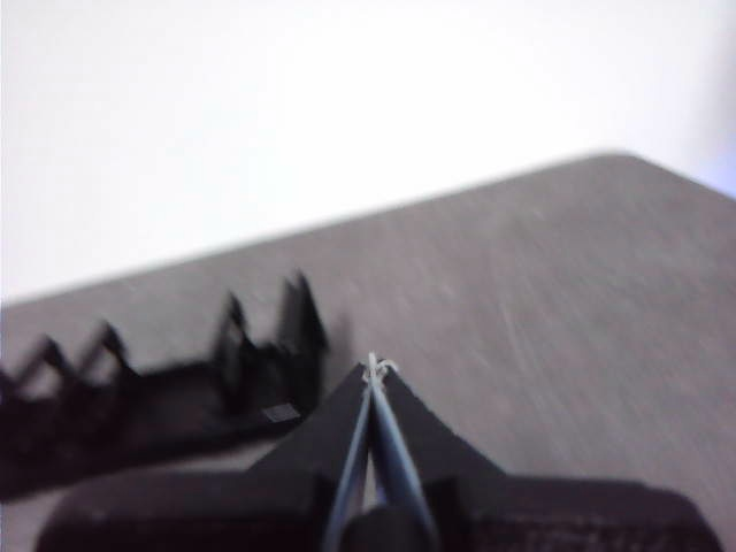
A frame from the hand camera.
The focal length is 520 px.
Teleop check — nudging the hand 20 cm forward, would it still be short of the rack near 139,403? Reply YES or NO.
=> YES
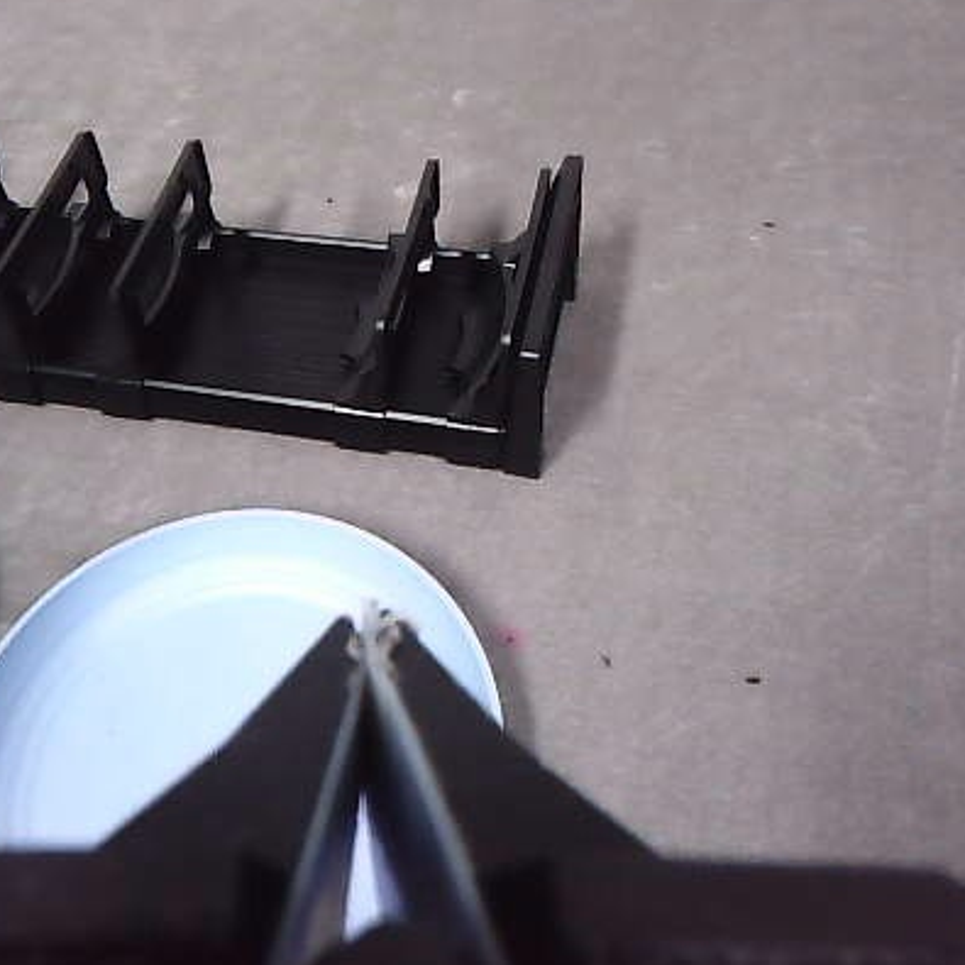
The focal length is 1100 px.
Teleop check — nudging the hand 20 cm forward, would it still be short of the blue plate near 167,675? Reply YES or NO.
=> YES
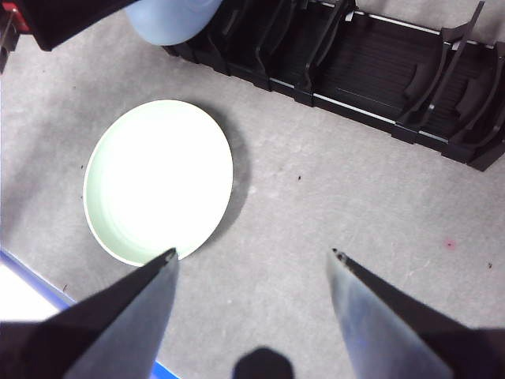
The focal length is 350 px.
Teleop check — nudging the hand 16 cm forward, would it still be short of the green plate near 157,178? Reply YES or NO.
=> YES
